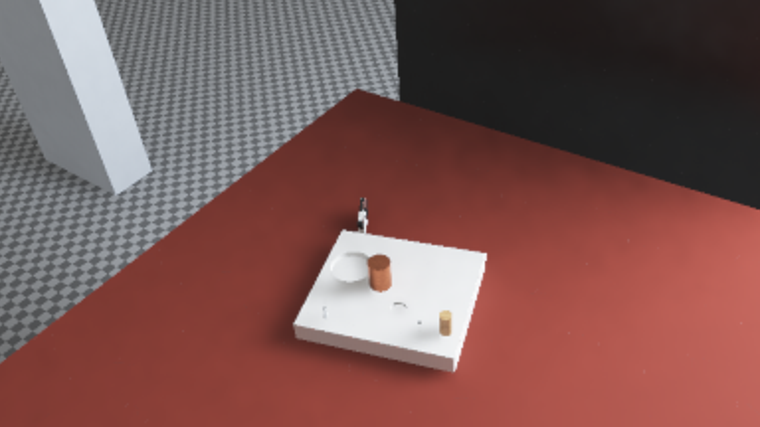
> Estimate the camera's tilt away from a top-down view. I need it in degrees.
50 deg
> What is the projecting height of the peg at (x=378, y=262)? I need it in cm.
3.5 centimeters
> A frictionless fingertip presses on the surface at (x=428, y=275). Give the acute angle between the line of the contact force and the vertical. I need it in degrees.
0 deg
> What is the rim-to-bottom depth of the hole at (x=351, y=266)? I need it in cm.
0.8 centimeters
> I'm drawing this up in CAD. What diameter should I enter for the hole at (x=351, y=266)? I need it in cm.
5.1 centimeters
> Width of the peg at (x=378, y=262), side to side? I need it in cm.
2.7 centimeters
